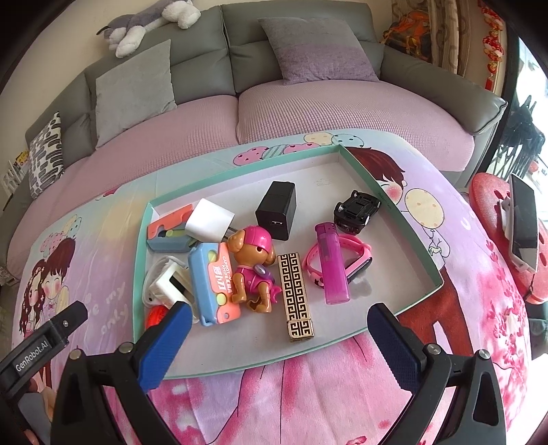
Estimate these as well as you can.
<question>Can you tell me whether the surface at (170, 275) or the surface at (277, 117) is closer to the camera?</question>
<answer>surface at (170, 275)</answer>
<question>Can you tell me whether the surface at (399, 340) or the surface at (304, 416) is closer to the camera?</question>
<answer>surface at (399, 340)</answer>
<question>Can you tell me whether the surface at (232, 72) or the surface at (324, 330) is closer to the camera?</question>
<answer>surface at (324, 330)</answer>
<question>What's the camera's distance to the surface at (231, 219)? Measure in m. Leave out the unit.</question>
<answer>0.224</answer>
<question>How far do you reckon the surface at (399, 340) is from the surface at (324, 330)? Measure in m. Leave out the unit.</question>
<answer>0.107</answer>
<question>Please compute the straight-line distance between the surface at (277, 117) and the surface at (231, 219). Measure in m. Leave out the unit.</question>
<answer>0.347</answer>
